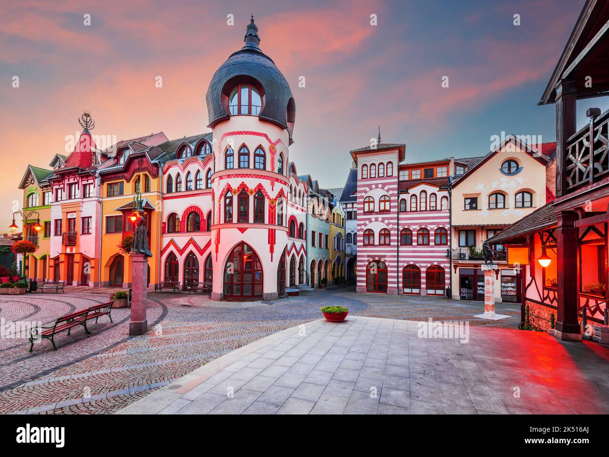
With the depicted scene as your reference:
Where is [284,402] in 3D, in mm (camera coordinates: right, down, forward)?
(-374, 3218, 5547)

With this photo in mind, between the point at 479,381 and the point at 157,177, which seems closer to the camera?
the point at 479,381

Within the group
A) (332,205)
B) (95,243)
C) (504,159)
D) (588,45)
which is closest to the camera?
(588,45)

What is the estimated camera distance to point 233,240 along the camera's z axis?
22281mm

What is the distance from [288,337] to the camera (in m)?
10.6

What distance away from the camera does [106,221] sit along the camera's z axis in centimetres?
3049

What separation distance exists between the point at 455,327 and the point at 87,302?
21.6 metres

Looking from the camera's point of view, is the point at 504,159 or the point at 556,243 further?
the point at 504,159

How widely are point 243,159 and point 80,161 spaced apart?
2311 cm

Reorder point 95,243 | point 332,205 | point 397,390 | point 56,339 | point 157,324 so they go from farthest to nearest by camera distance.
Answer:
point 332,205
point 95,243
point 157,324
point 56,339
point 397,390

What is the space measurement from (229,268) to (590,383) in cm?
1994

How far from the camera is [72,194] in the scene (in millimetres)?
32561

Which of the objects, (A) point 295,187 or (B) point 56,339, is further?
(A) point 295,187

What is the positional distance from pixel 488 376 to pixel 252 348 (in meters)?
6.34

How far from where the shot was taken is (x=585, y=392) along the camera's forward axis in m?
5.77

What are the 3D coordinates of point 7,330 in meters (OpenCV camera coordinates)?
(-12.19, 4.19, 12.26)

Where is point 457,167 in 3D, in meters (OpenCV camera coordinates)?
(15.56, -6.17, 30.50)

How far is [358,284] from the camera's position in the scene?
30445 millimetres

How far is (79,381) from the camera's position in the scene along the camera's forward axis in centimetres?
725

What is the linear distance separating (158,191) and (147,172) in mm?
2365
